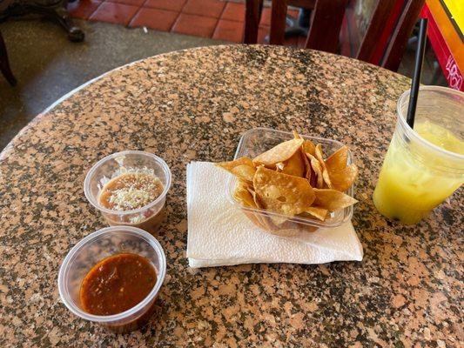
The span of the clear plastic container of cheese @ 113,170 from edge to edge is 7.4 cm.
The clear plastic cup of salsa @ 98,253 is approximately 7.8 cm in width.
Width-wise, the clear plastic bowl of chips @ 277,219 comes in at 9.8 cm.
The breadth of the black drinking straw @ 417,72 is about 0.5 cm.
